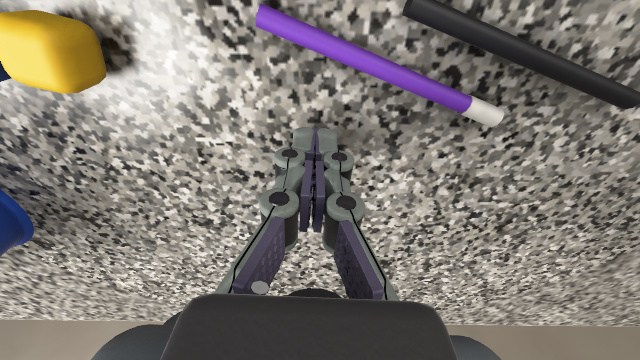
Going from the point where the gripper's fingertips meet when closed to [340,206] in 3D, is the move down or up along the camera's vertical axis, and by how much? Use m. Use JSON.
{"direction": "down", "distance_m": 0.021}

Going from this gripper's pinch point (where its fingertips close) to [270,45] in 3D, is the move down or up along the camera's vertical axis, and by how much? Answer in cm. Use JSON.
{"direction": "up", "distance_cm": 5.7}

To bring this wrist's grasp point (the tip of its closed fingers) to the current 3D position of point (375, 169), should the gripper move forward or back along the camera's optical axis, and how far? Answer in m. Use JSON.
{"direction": "forward", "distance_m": 0.037}

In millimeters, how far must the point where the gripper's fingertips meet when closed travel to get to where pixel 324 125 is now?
28

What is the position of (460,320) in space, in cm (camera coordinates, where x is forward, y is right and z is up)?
(32.3, 18.1, -18.1)

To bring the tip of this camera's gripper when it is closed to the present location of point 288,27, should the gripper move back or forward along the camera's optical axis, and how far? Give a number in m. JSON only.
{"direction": "back", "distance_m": 0.024}

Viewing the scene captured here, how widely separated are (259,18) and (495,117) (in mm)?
134

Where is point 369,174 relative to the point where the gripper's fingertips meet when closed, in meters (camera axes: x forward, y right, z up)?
(0.040, 0.039, -0.008)

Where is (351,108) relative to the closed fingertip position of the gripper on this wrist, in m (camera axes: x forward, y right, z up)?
(0.010, 0.022, 0.031)

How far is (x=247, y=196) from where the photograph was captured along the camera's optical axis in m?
0.19

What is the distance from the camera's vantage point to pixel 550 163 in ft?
0.56

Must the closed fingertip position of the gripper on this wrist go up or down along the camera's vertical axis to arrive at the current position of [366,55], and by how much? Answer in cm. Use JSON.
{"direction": "up", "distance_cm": 5.0}

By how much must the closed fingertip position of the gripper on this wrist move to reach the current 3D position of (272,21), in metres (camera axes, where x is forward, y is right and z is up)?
(-0.026, -0.018, 0.060)

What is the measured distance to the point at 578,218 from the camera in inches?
8.09

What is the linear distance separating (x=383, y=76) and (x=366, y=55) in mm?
14

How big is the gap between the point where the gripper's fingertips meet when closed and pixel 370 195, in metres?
0.07

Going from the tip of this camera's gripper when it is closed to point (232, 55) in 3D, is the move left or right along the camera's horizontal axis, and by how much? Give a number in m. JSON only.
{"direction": "left", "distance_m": 0.043}

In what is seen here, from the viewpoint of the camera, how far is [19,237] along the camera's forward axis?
21.5 centimetres

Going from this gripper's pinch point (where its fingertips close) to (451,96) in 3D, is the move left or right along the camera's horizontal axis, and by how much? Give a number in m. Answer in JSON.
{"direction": "right", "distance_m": 0.074}
